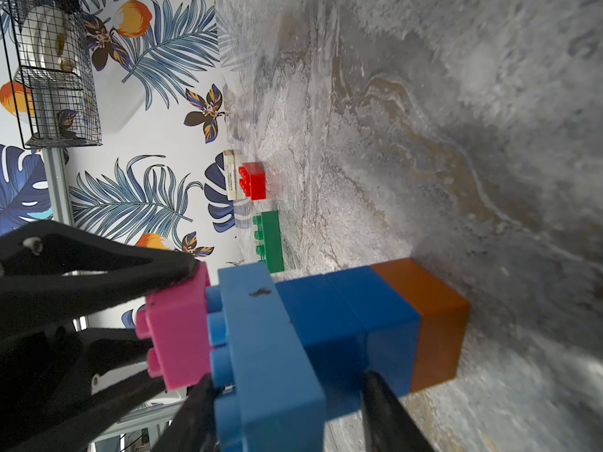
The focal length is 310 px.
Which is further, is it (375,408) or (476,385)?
(476,385)

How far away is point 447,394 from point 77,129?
2.517ft

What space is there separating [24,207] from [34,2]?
37.8cm

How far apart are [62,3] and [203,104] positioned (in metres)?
0.307

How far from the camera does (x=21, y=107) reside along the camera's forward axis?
1.974 ft

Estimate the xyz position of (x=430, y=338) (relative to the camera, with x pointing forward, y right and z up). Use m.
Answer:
(0.099, 0.041, -0.033)

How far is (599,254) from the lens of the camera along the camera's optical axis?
68 millimetres

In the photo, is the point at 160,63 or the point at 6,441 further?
the point at 160,63

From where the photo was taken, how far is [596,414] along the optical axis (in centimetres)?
7.3

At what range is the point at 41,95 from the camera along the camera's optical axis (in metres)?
0.575

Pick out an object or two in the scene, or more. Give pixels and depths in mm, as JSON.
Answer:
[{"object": "red brick", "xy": [253, 181], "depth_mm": 364}, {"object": "partly built spoon", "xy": [347, 328], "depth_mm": 90}, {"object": "orange brick", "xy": [436, 324], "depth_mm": 98}]

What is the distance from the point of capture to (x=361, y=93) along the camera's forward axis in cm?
14.9

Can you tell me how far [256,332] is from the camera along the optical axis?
0.272 feet

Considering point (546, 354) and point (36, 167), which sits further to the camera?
point (36, 167)

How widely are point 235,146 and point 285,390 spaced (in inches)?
22.55

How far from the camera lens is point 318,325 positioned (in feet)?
0.302

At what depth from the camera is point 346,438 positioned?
8.52 inches

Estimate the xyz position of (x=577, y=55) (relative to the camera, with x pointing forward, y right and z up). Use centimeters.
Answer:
(6.7, 6.0, 3.5)
